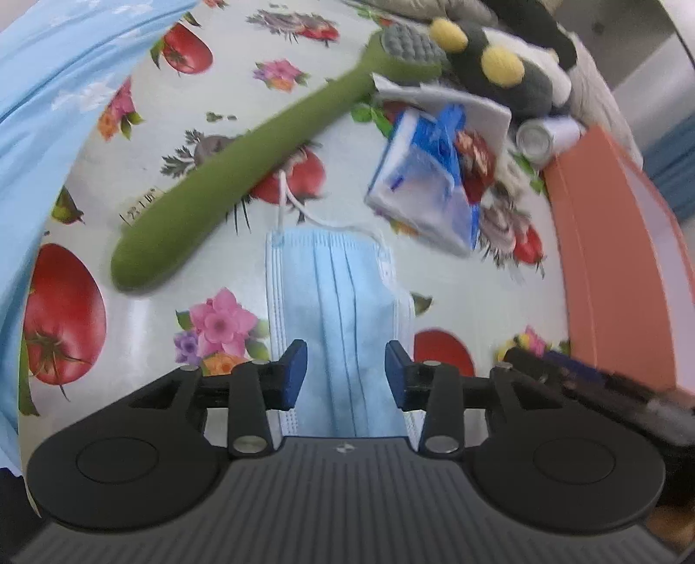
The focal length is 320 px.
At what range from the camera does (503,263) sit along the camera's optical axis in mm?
284

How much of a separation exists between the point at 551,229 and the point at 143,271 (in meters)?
0.416

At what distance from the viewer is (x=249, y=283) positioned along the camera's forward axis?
19.4 cm

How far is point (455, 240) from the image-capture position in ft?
0.854

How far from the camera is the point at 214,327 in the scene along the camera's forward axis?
0.580 ft

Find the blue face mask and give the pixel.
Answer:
(339, 303)

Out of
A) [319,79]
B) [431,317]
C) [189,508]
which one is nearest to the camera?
[189,508]

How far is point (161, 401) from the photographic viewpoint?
7.7 cm

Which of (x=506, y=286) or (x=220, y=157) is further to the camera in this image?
(x=506, y=286)

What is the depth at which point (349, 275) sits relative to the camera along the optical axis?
19.8 centimetres

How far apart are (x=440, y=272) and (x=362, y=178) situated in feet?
0.325

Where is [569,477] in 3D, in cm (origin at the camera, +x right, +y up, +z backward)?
(4.2, -3.9, -4.1)

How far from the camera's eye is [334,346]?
0.582 feet

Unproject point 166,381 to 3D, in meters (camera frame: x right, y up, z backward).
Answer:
(-0.053, -0.032, -0.082)

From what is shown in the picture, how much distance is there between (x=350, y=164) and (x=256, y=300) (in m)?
0.141

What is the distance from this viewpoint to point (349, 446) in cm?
6.0

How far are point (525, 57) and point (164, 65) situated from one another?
43.6cm
